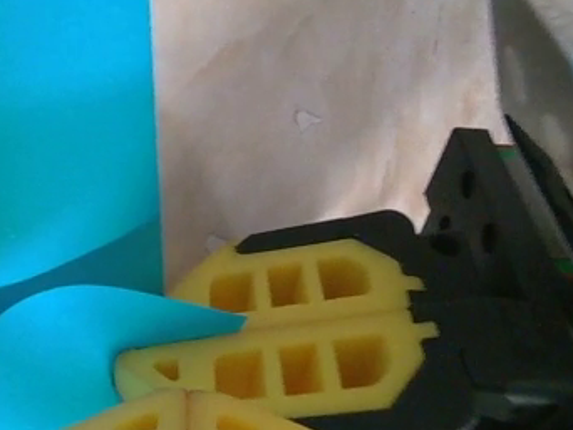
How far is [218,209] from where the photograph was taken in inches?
6.70

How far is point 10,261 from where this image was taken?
11.2 centimetres

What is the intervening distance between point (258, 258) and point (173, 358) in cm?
3.1

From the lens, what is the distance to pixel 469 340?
12.7cm

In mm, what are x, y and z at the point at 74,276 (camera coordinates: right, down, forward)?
(-42, 12, 127)

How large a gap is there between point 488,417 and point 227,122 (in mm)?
88

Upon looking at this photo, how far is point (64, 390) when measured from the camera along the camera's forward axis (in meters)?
0.12

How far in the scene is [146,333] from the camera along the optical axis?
131mm

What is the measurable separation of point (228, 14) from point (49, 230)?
0.235 feet

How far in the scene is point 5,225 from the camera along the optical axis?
11.0 cm

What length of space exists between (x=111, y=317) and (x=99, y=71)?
48mm

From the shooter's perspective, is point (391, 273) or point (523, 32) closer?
point (523, 32)

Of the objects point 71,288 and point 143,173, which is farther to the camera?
point 143,173

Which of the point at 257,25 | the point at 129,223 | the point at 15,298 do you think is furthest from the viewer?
the point at 257,25

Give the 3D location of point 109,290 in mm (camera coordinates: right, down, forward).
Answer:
(-34, 14, 122)

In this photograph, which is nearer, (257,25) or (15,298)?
(15,298)

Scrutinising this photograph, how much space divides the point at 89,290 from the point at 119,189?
0.94 inches

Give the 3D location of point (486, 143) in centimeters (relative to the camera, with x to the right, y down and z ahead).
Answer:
(4.6, -1.7, 16.2)

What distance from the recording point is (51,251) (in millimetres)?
120

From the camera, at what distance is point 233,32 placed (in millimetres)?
162

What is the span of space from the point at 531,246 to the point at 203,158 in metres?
0.07

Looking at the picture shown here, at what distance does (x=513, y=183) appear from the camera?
0.504ft

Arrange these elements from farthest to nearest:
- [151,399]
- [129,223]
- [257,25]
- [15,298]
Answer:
[257,25]
[129,223]
[15,298]
[151,399]
